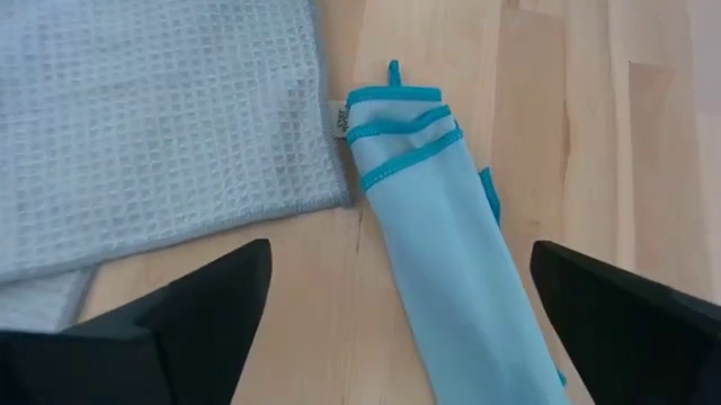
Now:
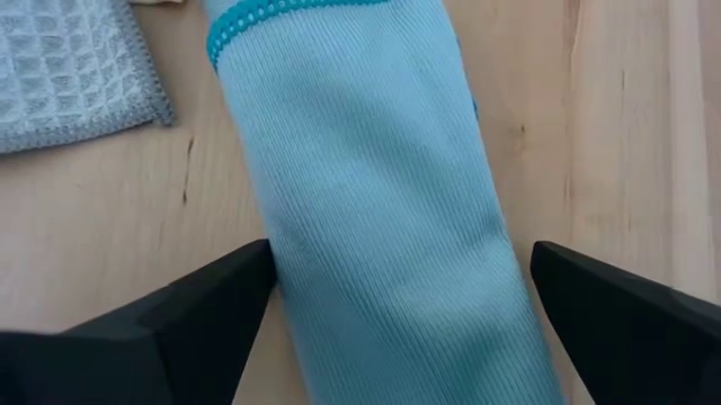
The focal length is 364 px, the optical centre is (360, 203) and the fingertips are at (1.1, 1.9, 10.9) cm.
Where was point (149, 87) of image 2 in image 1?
[343, 187]
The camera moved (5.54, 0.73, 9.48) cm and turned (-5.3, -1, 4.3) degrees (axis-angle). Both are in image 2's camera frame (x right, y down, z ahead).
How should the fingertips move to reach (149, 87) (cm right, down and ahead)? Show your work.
In image 1: (343, 187)
Lens distortion: small
Without the rotation = (343, 187) rotated by (5.3, 1, -4.3) degrees = (347, 154)
Shift in x = 347 − 149 = 198 px
Pixels from centre = 347 − 360 = -13 px
Depth = (focal length × move right − pixels from centre × move ahead) / shift = (364 × 5.54 − (-13) × 9.48) / 198 = (2016.56 − (-123.24)) / 198 = 2139.8 / 198 = 10.8 cm
Right of the camera = (x − centre x) × depth / focal length = (149 − 360) × 10.8 / 364 = -6.3 cm
Down from the camera = (y − centre y) × depth / focal length = (87 − 203) × 10.8 / 364 = -3.4 cm
From the fingertips = (right, down, depth) − fingertips = (-6.3, -3.4, 10.8) − (1.1, 1.9, 10.9) = (-7.4, -5.3, -0.1) cm
Between the fingers? no
